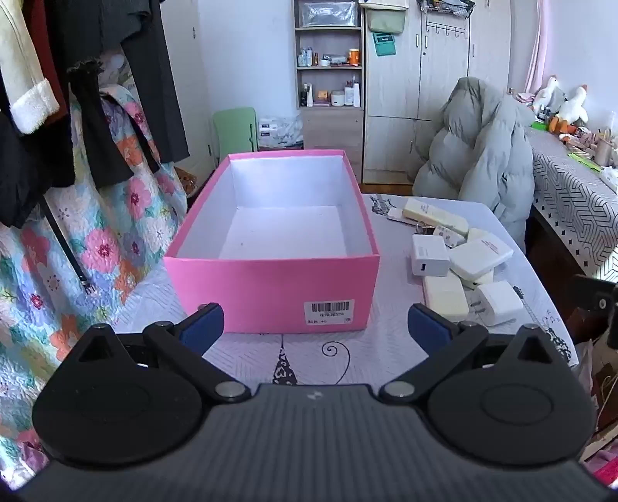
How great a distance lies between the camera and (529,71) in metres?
1.235

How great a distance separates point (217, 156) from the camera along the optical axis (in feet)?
8.135

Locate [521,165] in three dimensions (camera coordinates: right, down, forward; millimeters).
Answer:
(682, -235, 734)

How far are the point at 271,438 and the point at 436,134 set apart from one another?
1275mm

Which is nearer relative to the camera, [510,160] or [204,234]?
[204,234]

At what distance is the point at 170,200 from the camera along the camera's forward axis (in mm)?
1209

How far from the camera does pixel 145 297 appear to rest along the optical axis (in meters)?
0.339

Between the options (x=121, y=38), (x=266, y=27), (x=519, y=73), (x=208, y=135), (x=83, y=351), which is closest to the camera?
(x=83, y=351)

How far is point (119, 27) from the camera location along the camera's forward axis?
0.582 metres

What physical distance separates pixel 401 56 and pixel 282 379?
2002mm

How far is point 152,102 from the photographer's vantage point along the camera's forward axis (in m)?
0.840

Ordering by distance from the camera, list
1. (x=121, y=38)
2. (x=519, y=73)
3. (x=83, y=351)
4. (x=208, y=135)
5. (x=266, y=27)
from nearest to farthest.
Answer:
1. (x=83, y=351)
2. (x=121, y=38)
3. (x=519, y=73)
4. (x=266, y=27)
5. (x=208, y=135)

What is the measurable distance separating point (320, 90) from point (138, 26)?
1.539 metres

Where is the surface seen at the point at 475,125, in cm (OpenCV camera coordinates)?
(58.0, -40.0, 84.6)

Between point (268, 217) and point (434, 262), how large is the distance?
287 millimetres

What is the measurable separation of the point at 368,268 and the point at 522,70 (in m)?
2.196

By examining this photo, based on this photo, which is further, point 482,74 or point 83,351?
point 482,74

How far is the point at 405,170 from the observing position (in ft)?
6.845

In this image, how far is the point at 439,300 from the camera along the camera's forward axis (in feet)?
1.028

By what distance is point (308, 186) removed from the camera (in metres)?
0.507

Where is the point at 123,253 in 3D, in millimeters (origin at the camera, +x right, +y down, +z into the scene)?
(-662, 55, 854)

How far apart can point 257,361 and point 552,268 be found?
1000 millimetres
